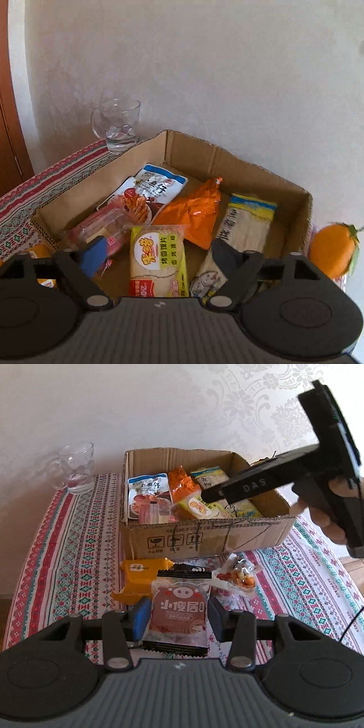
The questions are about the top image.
1. Which is further into the scene, the noodle pack located at (248, 221) or the yellow pack located at (159, 259)?
A. the yellow pack
B. the noodle pack
B
2. Of pixel (61, 108) and the box located at (236, 165), which is a longer way from the camera?
A. pixel (61, 108)
B. the box located at (236, 165)
A
3. How far does pixel (38, 46) lie from the point of view of this shot?
A. 0.80 meters
B. 0.47 meters
C. 2.38 meters
D. 1.39 meters
B
4. What's the as-the-crow-flies distance from the orange bag located at (192, 210) to pixel (38, 46)?
A. 0.73 meters
B. 0.40 meters
C. 0.21 meters
A
5. Could you estimate how far the orange bag located at (192, 210) is from the camera?
A. 0.51 meters
B. 1.02 meters
C. 0.26 meters
C
6. Would you say pixel (190, 290) or pixel (161, 173) is farther from the camera?
A. pixel (190, 290)
B. pixel (161, 173)
B
7. Distance of the blue-white pouch located at (155, 187) from the lens?
A. 0.14 meters
B. 0.28 meters
B
8. Checking: how far is the blue-white pouch located at (155, 187) from the noodle pack located at (248, 221)?
A. 0.13 meters
B. 0.02 meters
C. 0.07 meters
D. 0.04 meters
A
